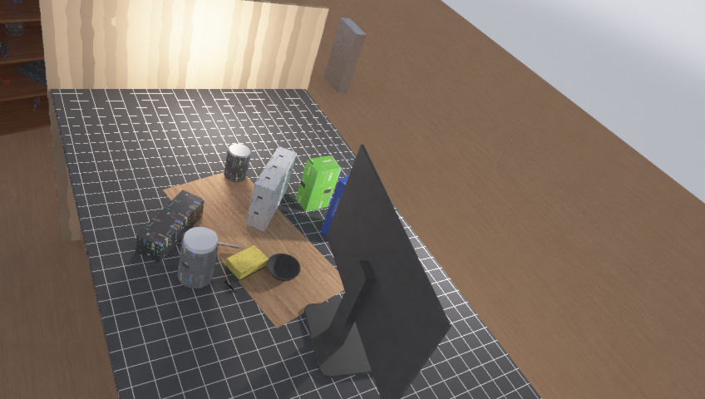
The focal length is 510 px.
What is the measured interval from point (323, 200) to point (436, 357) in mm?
618

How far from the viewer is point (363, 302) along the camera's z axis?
120.2cm

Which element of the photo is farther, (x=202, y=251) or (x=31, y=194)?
(x=31, y=194)

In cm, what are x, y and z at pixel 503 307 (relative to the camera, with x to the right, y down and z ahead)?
(82.4, 58.8, 275.8)

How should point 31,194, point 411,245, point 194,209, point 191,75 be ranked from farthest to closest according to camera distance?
point 31,194 → point 191,75 → point 194,209 → point 411,245

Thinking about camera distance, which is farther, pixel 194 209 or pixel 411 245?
pixel 194 209

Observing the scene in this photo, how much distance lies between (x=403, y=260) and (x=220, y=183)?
32.98 inches

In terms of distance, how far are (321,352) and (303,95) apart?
130.2 cm

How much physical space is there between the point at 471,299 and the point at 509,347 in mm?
308

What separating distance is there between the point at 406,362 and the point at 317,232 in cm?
68.1

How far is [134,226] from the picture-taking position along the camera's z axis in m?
1.416

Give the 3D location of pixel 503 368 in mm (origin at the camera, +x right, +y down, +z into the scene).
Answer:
(426, 477, 1425)

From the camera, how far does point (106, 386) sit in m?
1.834

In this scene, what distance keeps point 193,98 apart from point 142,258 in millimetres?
841

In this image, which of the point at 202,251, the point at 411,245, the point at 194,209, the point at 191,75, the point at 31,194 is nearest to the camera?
the point at 411,245

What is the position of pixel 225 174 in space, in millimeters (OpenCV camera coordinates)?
(-419, -84, 1670)

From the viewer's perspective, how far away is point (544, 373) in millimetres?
2490

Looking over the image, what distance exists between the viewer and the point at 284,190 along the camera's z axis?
1.675 m

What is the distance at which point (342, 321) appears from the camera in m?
1.254

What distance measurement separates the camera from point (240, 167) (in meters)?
1.640

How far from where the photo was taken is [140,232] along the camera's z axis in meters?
1.322

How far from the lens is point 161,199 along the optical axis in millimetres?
1523

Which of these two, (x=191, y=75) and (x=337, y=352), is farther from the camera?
(x=191, y=75)
